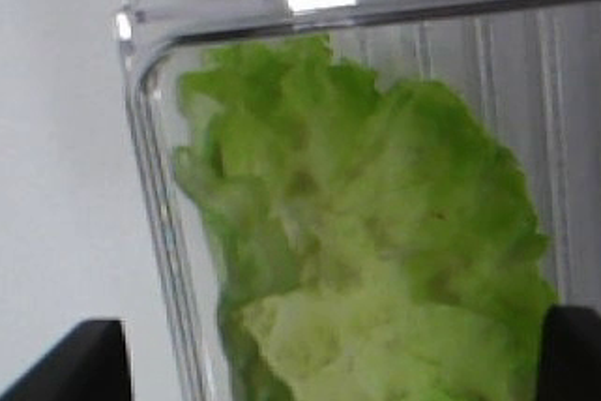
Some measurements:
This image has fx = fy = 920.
Determine the axial distance between the fingertips and the lettuce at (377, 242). Round it.
2 in.
Is the gripper's aim off the lettuce by no more than 0.81 in? (Y/N)
Y
